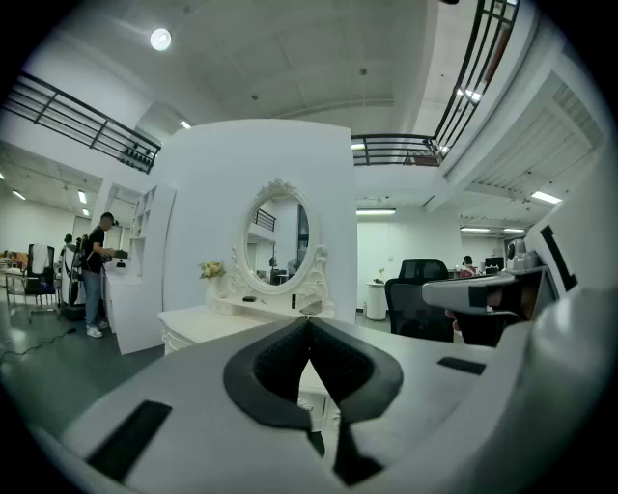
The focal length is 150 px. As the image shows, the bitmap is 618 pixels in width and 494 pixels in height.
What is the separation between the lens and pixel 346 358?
66mm

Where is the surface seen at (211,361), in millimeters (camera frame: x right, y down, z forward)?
(-43, 50, 48)

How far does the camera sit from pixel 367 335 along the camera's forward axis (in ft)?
0.249

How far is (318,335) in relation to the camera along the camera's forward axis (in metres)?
0.092

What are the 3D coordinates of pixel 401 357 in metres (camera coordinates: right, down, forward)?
(0.042, 0.050, 0.051)

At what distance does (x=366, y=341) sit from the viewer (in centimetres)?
6.9

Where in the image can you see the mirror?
(279, 235)

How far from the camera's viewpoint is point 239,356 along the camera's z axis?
0.179ft

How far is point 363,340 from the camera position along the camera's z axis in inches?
2.78

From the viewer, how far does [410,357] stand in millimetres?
49

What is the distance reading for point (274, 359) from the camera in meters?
0.066
